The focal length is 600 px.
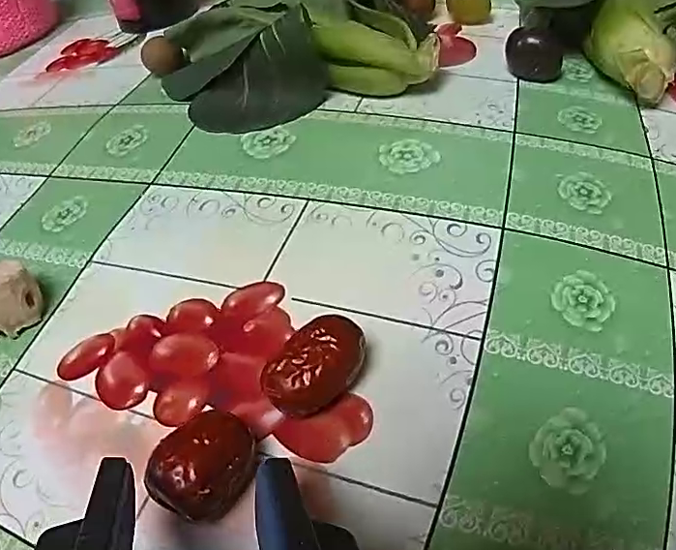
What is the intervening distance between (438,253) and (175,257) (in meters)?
0.088

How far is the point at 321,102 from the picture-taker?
261mm

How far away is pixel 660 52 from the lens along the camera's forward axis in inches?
8.98

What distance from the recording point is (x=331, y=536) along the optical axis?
0.095m

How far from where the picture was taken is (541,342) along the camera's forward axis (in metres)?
0.161

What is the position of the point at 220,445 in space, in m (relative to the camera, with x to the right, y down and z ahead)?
(-0.026, 0.039, 0.129)

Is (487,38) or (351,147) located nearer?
(351,147)

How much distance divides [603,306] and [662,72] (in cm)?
13.5

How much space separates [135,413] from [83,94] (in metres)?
0.226

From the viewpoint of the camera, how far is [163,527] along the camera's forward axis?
0.131 metres

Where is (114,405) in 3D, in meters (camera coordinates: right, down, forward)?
(-0.062, 0.037, 0.157)

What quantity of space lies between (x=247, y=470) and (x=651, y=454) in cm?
10.4

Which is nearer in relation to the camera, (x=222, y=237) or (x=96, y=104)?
(x=222, y=237)

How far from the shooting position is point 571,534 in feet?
0.402

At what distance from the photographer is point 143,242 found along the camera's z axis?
205mm

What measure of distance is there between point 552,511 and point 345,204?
0.123m

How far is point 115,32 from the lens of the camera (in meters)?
0.378

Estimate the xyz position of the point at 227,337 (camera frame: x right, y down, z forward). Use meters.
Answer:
(-0.032, 0.018, 0.171)

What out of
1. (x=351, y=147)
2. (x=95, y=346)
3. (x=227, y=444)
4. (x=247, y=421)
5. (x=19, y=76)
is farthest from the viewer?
(x=19, y=76)

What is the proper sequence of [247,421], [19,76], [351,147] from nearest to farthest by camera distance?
[247,421]
[351,147]
[19,76]

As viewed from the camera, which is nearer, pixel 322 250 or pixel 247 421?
pixel 247 421

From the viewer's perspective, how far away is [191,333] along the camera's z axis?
17.3 cm

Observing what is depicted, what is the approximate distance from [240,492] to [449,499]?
0.164ft
